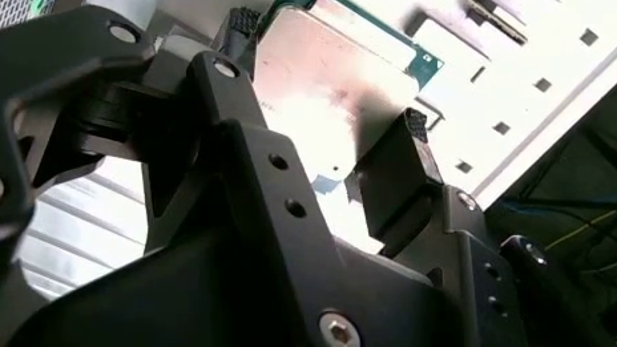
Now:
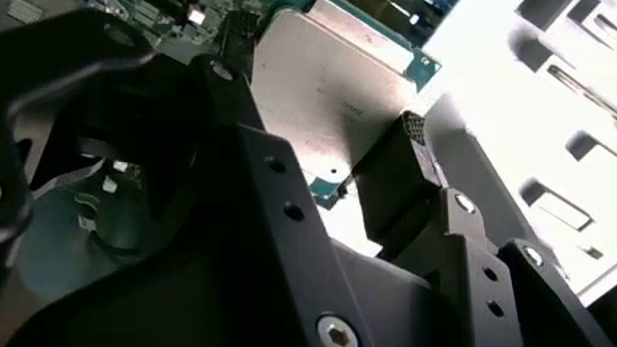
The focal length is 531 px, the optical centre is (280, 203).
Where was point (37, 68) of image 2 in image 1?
on the gripper
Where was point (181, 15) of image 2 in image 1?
out of view
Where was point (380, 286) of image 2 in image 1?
on the gripper
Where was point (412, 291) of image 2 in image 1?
on the gripper
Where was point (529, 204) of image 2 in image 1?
hidden
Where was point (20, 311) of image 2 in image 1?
on the gripper
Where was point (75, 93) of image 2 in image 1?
on the gripper
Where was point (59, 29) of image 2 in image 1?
on the gripper
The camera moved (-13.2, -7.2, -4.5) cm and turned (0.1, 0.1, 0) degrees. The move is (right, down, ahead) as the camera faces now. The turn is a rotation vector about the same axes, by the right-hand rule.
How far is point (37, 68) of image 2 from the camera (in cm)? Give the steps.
Same point in image 1: it moves with the camera, so can't triangulate
Estimated depth ≈ 8.6 cm
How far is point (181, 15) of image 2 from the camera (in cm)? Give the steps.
Same point in image 1: out of view, so can't triangulate
Estimated depth ≈ 31.0 cm
